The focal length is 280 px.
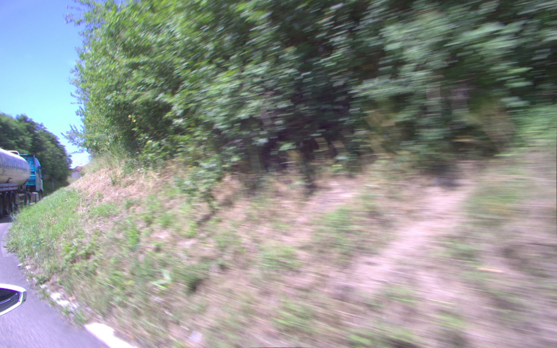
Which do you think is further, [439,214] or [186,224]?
[186,224]

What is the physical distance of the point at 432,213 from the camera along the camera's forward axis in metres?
2.34

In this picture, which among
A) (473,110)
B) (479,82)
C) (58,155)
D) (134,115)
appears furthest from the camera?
(58,155)

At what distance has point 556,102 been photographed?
113 inches

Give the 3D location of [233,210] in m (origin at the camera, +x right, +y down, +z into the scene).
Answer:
(-0.59, 0.39, 3.72)

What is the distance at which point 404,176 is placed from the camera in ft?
9.57

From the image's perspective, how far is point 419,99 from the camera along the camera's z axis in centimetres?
269

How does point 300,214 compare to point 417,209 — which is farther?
point 300,214

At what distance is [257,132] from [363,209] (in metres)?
1.75

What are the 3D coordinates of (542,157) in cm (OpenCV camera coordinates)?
(223, -18, 240)

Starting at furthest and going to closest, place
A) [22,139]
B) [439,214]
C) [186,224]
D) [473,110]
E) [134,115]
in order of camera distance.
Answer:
[22,139] > [134,115] > [186,224] > [473,110] > [439,214]

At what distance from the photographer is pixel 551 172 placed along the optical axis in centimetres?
220

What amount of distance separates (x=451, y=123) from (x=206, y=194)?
2.94 meters

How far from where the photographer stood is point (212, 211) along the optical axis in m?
3.75

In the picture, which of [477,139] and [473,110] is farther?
[473,110]

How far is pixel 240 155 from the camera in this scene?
421cm

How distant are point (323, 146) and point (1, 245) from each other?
350 inches

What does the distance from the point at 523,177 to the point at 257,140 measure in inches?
99.8

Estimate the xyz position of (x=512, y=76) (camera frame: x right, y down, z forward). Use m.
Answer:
(1.97, -0.84, 2.40)

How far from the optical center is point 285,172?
3670 millimetres

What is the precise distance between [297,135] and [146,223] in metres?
2.63

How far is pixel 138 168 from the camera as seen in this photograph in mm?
7350

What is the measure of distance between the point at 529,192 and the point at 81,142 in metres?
18.9
